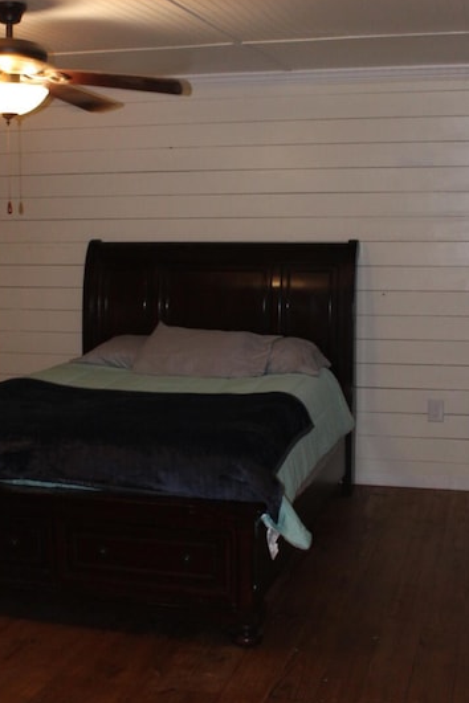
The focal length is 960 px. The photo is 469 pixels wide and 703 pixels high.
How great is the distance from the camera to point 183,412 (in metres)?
4.11

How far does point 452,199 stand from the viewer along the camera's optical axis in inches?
212

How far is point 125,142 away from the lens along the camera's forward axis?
5889 millimetres

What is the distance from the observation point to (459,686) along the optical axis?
3313 millimetres

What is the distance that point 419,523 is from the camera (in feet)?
16.5

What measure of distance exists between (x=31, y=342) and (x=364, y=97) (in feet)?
8.53

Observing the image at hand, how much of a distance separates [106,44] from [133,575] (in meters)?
2.63

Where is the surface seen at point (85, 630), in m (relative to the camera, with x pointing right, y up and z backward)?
(-0.57, -1.07, -3.74)

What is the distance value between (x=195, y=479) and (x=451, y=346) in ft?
7.77

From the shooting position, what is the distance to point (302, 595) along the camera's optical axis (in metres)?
4.11

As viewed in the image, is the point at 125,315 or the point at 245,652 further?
the point at 125,315

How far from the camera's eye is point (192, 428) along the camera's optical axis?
3.79 m

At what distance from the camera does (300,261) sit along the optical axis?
551 centimetres

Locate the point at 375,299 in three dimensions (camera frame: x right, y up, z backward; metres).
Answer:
(0.81, 0.30, -5.56)

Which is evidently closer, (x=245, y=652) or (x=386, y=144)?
(x=245, y=652)

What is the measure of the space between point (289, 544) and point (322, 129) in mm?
2540

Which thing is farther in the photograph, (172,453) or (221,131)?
(221,131)

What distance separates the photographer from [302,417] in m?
4.36

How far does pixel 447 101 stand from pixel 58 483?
10.1 feet

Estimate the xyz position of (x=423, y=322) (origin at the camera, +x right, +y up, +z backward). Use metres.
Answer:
(1.07, 0.17, -5.50)

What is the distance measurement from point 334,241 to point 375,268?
0.92 feet
